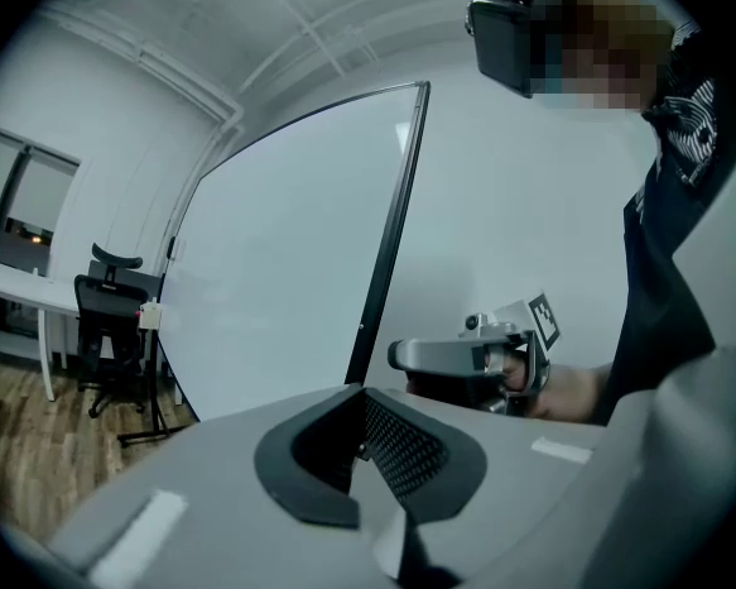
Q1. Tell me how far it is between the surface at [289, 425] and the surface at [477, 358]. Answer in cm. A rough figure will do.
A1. I get 14 centimetres.

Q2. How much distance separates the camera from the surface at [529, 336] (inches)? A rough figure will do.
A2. 6 inches or so.

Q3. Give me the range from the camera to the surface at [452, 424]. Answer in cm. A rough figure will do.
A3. It's 6 centimetres away.

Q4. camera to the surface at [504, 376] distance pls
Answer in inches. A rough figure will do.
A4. Estimated at 6 inches.

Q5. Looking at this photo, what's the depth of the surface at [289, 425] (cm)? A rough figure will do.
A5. The surface at [289, 425] sits about 6 centimetres away.

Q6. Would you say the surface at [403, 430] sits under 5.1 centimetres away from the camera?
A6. No

